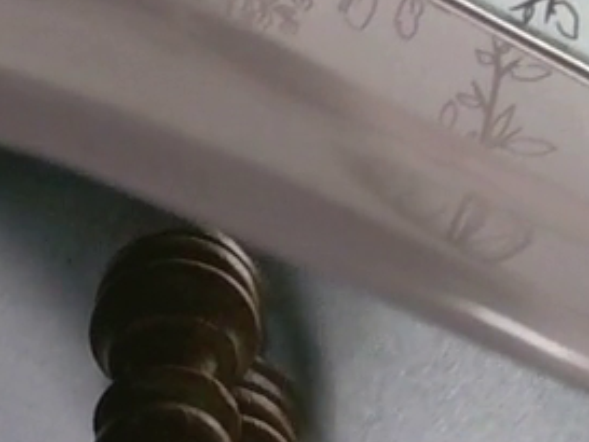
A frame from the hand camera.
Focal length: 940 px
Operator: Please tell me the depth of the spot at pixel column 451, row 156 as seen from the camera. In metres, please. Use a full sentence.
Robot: Looking through the camera, the spot at pixel column 451, row 156 is about 0.093 metres away.
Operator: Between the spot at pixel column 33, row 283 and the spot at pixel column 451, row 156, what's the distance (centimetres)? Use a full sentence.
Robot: The segment joining the spot at pixel column 33, row 283 and the spot at pixel column 451, row 156 has a length of 4.5 centimetres.
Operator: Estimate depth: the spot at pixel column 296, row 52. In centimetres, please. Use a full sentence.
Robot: The range from the camera to the spot at pixel column 296, row 52 is 8.6 centimetres.
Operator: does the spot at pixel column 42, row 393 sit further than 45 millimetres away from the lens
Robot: yes
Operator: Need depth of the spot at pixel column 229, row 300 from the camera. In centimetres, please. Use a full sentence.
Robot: The spot at pixel column 229, row 300 sits 8.7 centimetres from the camera.
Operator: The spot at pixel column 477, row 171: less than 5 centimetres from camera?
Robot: no
